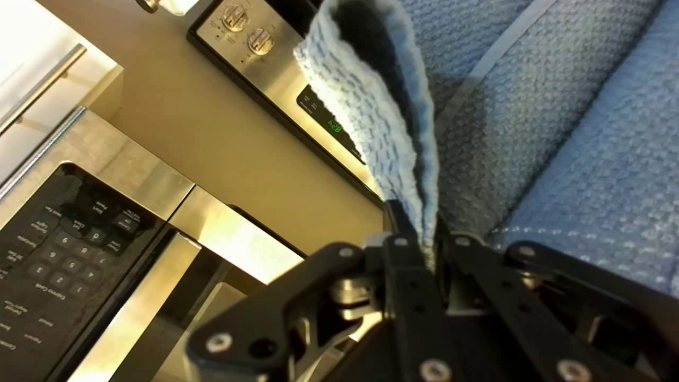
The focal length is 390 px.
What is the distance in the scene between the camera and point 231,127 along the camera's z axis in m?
0.871

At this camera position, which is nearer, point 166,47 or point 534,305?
point 534,305

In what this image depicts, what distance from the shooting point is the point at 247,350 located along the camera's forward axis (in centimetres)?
8.4

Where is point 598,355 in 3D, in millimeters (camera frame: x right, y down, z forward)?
(49, 31, 74)

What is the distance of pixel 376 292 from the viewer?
12.3 cm

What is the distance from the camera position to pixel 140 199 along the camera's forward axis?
0.471 meters

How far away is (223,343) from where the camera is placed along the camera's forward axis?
84 millimetres

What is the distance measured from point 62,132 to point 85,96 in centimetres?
8.5

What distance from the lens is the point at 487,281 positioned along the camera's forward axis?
99 mm

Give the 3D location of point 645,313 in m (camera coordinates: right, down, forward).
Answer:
(0.073, 0.029, 0.093)

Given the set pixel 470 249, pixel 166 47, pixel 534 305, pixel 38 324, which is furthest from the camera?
pixel 166 47

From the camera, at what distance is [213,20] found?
2.571 ft

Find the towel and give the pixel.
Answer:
[530, 95]

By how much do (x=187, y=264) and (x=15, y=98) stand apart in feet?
0.925

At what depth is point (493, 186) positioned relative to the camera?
26.6 cm

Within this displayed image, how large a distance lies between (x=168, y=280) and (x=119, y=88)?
34.3 centimetres

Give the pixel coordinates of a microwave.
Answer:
(80, 254)
